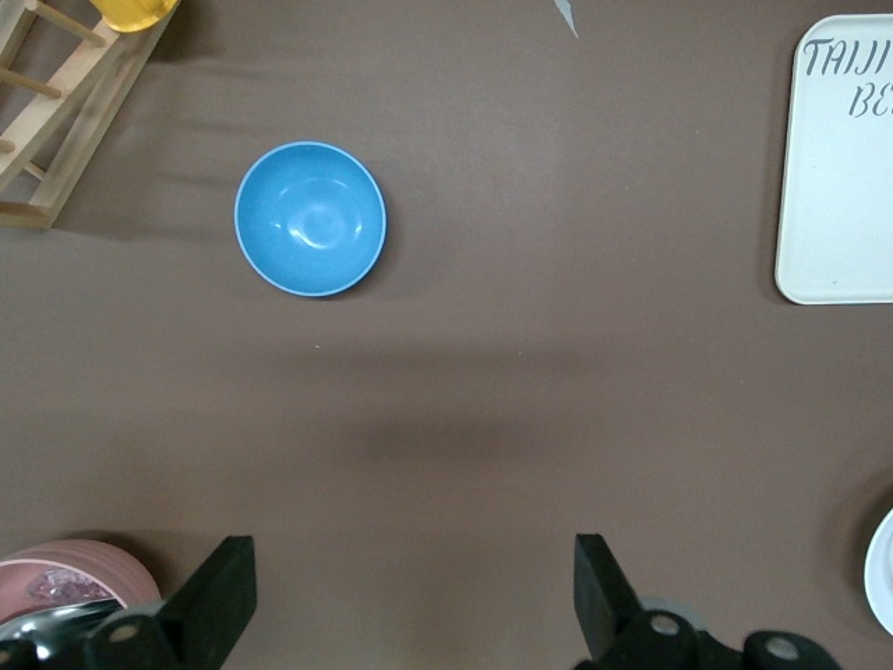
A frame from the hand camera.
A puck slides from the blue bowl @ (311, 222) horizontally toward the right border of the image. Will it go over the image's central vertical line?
yes

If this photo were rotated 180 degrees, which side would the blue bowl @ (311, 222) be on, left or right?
right

